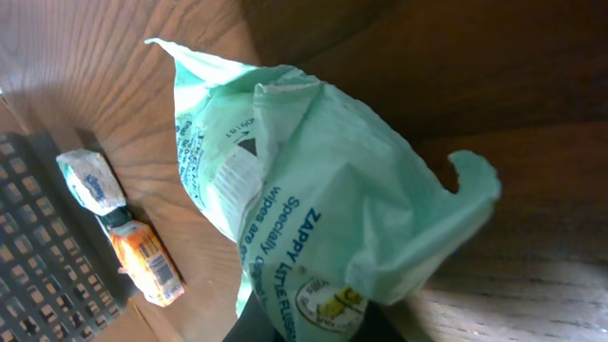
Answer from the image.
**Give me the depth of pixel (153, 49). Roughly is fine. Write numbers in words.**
thirteen centimetres

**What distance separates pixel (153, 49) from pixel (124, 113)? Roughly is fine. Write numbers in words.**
eight centimetres

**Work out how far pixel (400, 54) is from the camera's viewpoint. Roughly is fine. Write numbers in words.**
six centimetres

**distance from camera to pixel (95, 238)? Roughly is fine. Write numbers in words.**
fifty-one centimetres

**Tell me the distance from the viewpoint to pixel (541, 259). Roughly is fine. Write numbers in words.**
six centimetres

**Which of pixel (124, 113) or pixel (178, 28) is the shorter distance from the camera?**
pixel (178, 28)

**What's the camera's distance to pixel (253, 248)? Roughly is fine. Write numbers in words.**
six centimetres

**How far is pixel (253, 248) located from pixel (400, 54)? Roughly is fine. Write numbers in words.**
five centimetres

